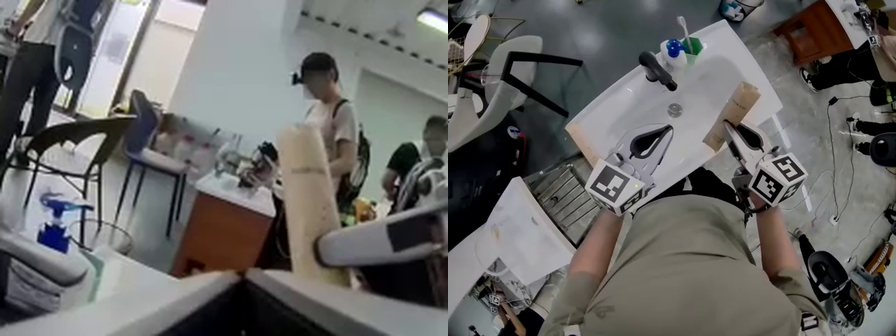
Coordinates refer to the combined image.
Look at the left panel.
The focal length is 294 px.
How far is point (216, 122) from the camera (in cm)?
401.7
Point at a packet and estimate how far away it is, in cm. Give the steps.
Pixel: (308, 202)
Endpoints: (287, 211), (333, 203)
Apparent size = √((333 − 287)² + (211 − 203)²) = 47 px
Real size ≈ 3.5 cm
Distance from the camera = focal length × real size ÷ apparent size = 294 × 3.5 ÷ 47 = 21.9 cm
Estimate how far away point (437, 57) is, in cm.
362.8
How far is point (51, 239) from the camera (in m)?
0.226
